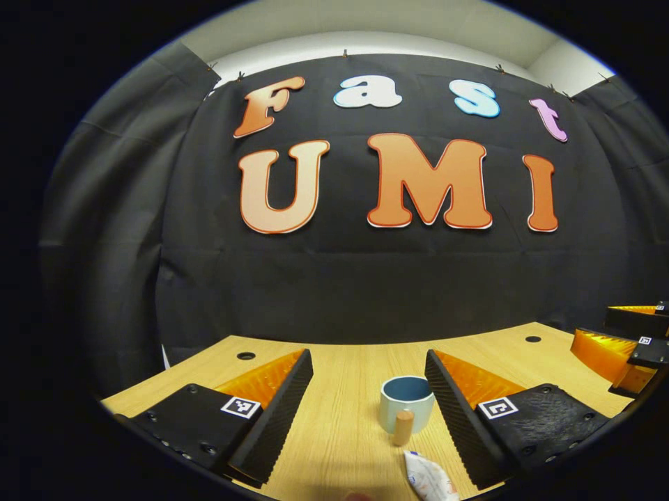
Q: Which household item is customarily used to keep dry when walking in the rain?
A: An umbrella
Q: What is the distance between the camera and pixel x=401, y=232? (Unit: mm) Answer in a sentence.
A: In camera coordinates, pixel x=401, y=232 has a depth of 641 mm.
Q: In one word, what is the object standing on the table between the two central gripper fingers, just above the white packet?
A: Cup
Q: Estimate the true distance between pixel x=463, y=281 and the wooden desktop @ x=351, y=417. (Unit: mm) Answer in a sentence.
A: The straight-line distance between pixel x=463, y=281 and the wooden desktop @ x=351, y=417 is 542 mm.
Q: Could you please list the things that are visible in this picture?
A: The picture shows a wooden table, a light blue cup with a brown handle, a white packet, black and orange gripper fingers with square markers, and colourful letters on a black curtain.
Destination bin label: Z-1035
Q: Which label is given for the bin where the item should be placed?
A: The destination bin label is Z-1035.
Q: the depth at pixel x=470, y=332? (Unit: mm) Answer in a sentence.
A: From the lens, pixel x=470, y=332 is about 599 mm away.
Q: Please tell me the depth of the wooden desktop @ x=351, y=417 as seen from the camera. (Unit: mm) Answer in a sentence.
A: The distance between the lens and the wooden desktop @ x=351, y=417 is 307 mm.
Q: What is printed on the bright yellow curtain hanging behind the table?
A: The curtain behind the table is black rather than yellow, and large letters reading "Fast UMI" are displayed on it.
